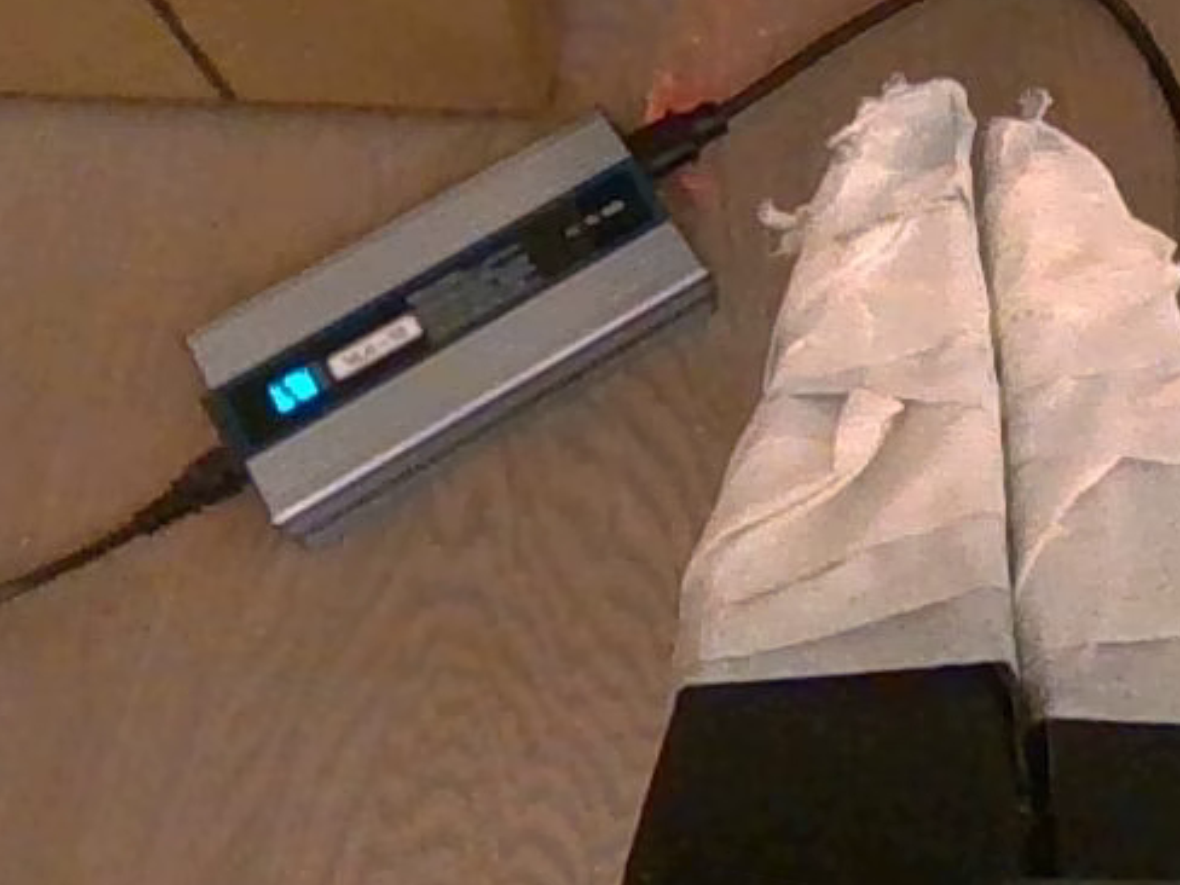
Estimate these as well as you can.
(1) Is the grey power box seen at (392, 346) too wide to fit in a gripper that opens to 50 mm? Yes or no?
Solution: Yes.
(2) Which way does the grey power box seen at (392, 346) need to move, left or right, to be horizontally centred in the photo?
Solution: Right.
